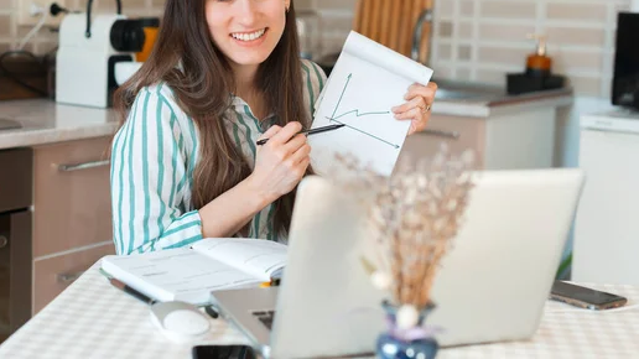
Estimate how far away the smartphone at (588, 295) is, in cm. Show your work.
Edges: (552, 287), (624, 305)
Actual size across the view ≈ 10.3 cm
Apparent size = sqrt((624 - 552)^2 + (305 - 287)^2) = 74 px
Focal length ≈ 1000 px
Distance = focal length * actual size / apparent size = 1000 * 10.3 / 74 = 139.2 cm
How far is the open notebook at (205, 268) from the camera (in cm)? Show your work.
Edges: (110, 277), (287, 247)
Actual size across the view ≈ 24.1 cm
Apparent size = sqrt((287 - 110)^2 + (277 - 247)^2) = 180 px
Distance = focal length * actual size / apparent size = 1000 * 24.1 / 180 = 133.9 cm
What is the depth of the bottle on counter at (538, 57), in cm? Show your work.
Edges: (539, 34), (539, 76)
Actual size across the view ≈ 13.8 cm
Apparent size = 76 - 34 = 42 px
Distance = focal length * actual size / apparent size = 1000 * 13.8 / 42 = 328.6 cm
